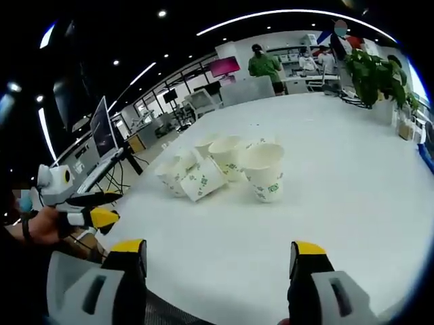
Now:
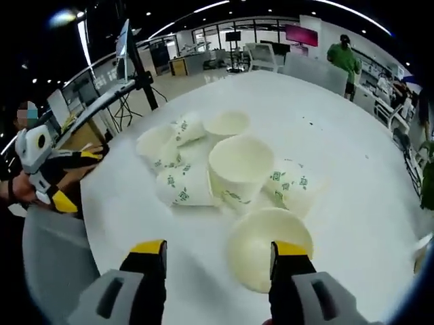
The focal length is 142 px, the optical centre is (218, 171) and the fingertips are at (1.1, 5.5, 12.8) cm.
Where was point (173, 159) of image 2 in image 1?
[185, 173]
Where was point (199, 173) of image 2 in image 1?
[209, 165]
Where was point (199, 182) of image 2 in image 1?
[211, 169]
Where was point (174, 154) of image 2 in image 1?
[184, 170]
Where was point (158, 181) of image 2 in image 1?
[182, 184]
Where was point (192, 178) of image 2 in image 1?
[205, 168]
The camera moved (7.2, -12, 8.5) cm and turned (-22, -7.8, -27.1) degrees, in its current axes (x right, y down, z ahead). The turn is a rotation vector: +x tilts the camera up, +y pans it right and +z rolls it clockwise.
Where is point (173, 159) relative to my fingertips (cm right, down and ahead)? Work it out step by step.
In image 1: (185, 173)
Lens distortion: small
With the camera's turn undone = (185, 173) rotated by (22, 7.8, 27.1) degrees = (219, 106)
Parallax in y = 106 − 159 = -53 px
Pixels from centre = 106 − 171 = -65 px
Depth = (focal length × move down − pixels from centre × move ahead) ÷ parallax = (142 × (-12) − (-65) × 8.5) ÷ (-53) = (-1704 − (-552.5)) ÷ (-53) = -1151.5 ÷ (-53) = 21.7 cm
Right of the camera ≈ -7.1 cm
Down from the camera ≈ -2.0 cm
Offset = (right, down, depth) − fingertips = (-7.1, -2.0, 21.7) − (1.1, 5.5, 12.8) = (-8.2, -7.5, 8.9) cm
Is that point where the fingertips would close? no
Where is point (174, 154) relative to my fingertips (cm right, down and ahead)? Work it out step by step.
In image 1: (184, 170)
Lens distortion: small
With the camera's turn undone = (184, 170) rotated by (22, 7.8, 27.1) degrees = (219, 103)
Parallax in y = 103 − 154 = -51 px
Pixels from centre = 103 − 171 = -68 px
Depth = (focal length × move down − pixels from centre × move ahead) ÷ parallax = (142 × (-12) − (-68) × 8.5) ÷ (-51) = (-1704 − (-578)) ÷ (-51) = -1126 ÷ (-51) = 22.1 cm
Right of the camera ≈ -7.1 cm
Down from the camera ≈ -2.8 cm
Offset = (right, down, depth) − fingertips = (-7.1, -2.8, 22.1) − (1.1, 5.5, 12.8) = (-8.2, -8.3, 9.3) cm
Is that point where the fingertips would close? no
